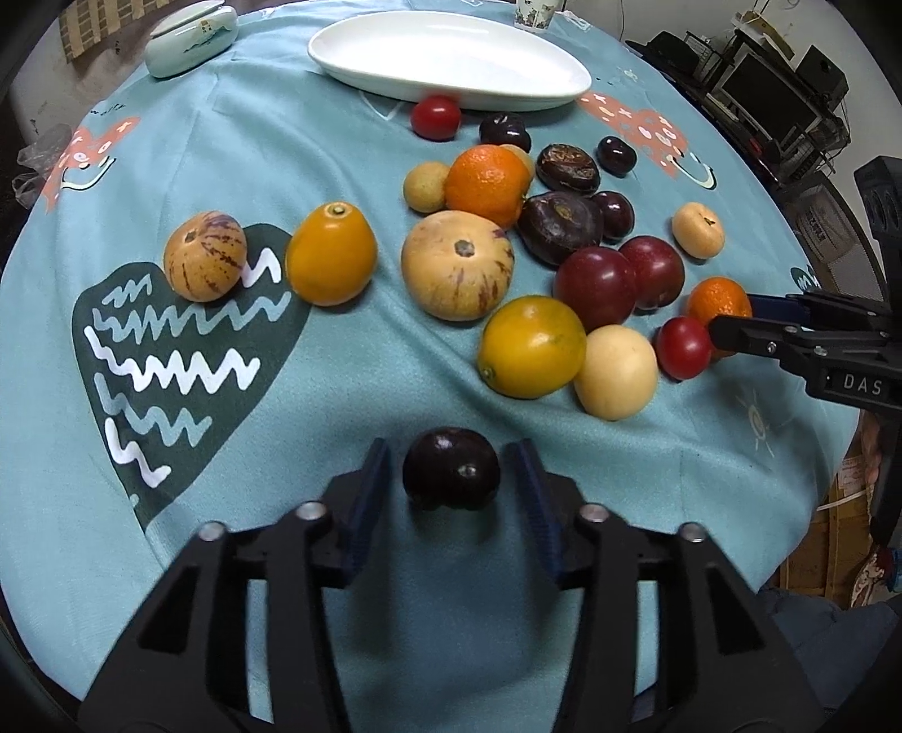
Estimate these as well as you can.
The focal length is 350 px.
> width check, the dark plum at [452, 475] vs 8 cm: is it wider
No.
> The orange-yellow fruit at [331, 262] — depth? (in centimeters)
12
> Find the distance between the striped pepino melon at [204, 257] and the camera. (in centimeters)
11
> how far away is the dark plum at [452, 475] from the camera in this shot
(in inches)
4
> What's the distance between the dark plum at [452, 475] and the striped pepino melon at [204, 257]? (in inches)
5
